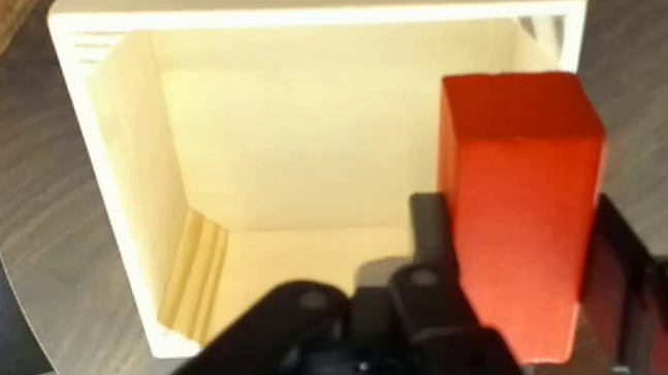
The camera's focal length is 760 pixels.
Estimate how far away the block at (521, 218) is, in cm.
15.2
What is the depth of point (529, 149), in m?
0.144
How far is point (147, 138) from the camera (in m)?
0.245
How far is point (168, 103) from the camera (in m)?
0.268
